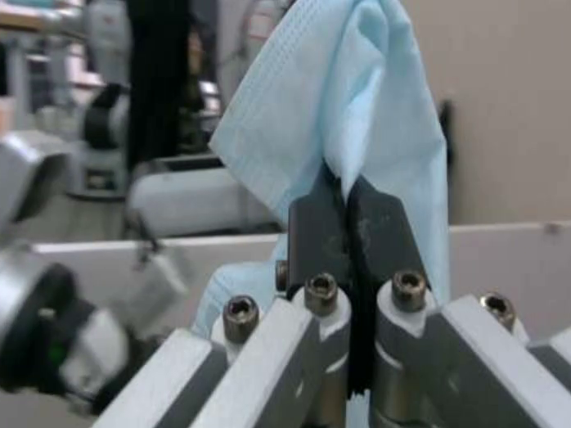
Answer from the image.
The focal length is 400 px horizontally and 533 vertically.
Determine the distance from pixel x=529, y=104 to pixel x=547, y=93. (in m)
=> 0.07
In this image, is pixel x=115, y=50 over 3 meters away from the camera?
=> No
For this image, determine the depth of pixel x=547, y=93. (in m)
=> 1.21
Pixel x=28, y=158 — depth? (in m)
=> 0.29
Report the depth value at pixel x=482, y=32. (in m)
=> 1.45
